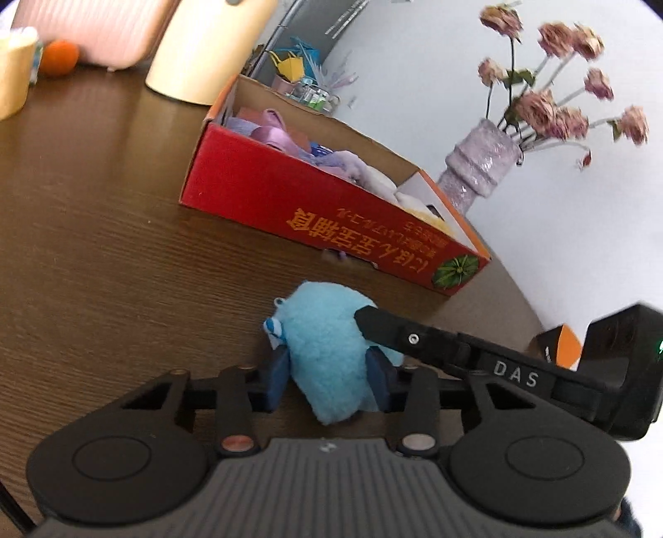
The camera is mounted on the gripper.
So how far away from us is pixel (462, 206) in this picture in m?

0.643

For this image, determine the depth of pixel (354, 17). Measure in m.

2.083

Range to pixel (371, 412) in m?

0.178

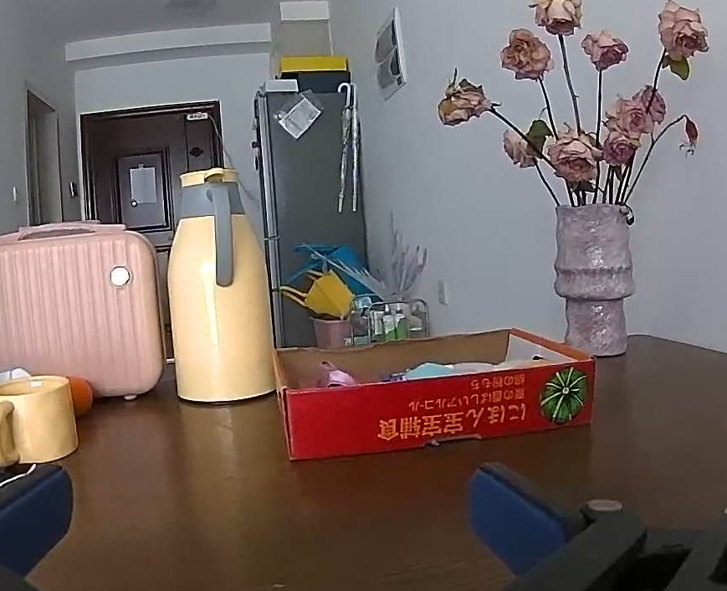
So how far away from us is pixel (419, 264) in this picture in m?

2.619

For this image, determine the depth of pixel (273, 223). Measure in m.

3.445

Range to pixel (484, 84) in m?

1.794

